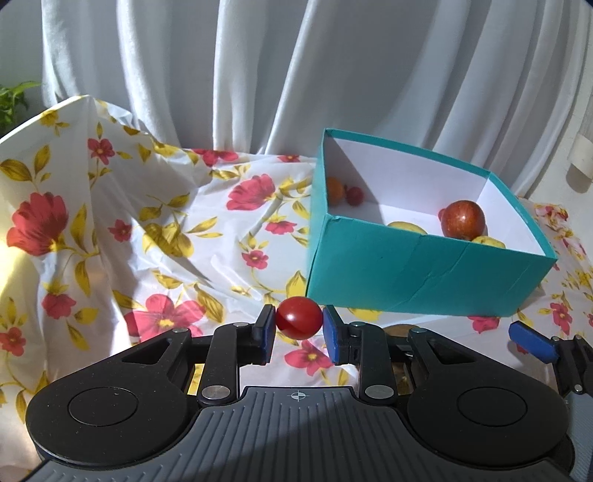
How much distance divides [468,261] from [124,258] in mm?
343

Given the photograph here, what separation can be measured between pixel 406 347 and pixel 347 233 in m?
0.131

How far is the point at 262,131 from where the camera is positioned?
460 millimetres

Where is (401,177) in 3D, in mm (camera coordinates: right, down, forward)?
(159, -102, 390)

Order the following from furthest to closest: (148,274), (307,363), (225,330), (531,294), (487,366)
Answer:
(531,294) > (148,274) > (307,363) > (225,330) > (487,366)

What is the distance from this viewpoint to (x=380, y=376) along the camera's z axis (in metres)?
0.068

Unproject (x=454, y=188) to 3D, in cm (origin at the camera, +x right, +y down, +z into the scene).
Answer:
(25.5, -9.0, 38.8)

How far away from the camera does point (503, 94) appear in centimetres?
39.4

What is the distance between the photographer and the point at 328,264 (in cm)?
23.5

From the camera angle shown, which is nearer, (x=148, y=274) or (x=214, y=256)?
(x=148, y=274)

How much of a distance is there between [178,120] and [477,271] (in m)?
0.515

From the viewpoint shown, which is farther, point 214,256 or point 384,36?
point 384,36

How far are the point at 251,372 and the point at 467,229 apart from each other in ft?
1.068

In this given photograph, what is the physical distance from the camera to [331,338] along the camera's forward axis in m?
0.111

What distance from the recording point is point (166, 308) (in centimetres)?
24.5

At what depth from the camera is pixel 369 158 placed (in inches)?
14.80

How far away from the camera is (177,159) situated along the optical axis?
1.174 ft

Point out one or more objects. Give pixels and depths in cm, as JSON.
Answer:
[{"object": "orange fruit", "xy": [334, 188], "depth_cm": 38.4}, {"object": "small red fruit", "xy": [355, 195], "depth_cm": 40.3}, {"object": "floral cloth", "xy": [148, 237], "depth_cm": 26.2}, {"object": "red apple", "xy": [462, 220], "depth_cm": 33.4}, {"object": "small red tomato", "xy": [299, 323], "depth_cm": 13.0}, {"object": "teal box", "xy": [415, 274], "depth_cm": 23.3}]
